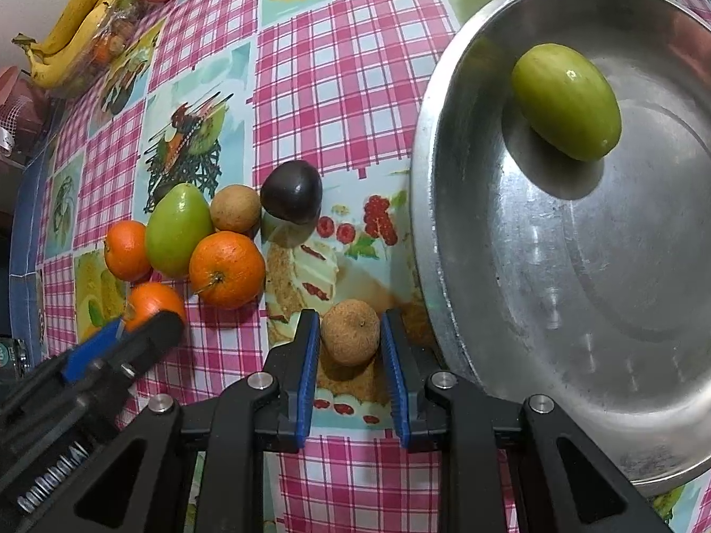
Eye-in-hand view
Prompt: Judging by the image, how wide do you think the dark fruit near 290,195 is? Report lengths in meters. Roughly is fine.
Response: 0.03m.

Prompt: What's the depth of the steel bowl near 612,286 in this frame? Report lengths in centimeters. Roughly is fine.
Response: 10cm.

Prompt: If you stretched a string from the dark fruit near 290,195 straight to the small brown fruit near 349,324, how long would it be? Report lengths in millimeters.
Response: 59mm.

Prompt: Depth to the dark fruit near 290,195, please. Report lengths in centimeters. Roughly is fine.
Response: 14cm.

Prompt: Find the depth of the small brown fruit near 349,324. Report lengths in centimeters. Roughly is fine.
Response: 12cm.

